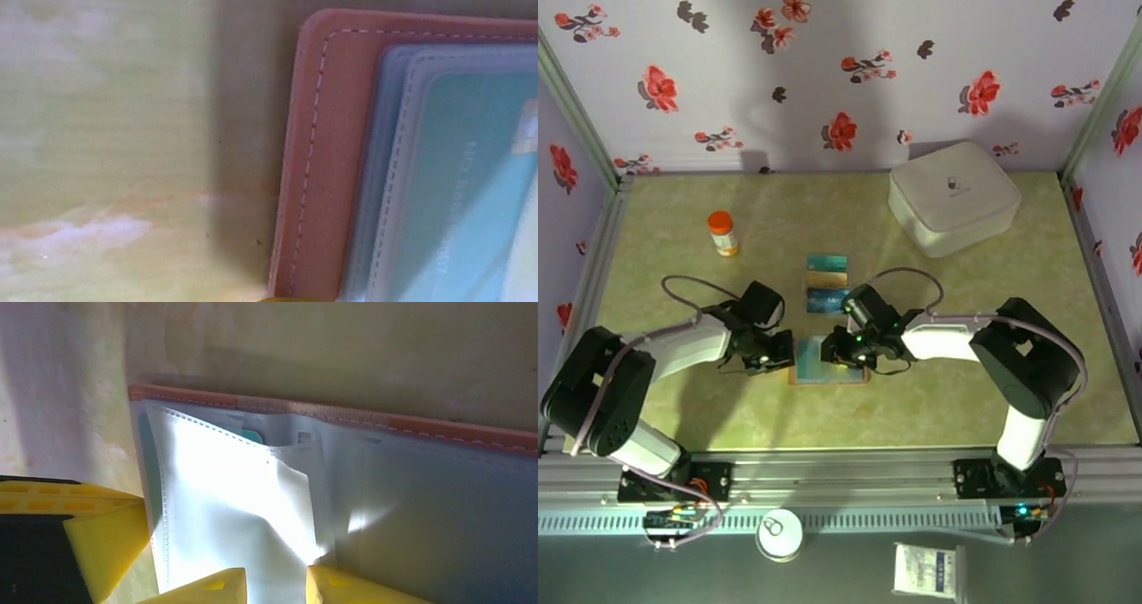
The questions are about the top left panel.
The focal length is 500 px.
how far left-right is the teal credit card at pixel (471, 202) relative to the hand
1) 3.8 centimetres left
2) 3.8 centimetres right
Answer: 2) 3.8 centimetres right
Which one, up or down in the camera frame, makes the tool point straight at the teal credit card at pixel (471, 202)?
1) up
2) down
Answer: 1) up
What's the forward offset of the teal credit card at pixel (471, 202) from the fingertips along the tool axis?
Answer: 1.6 centimetres
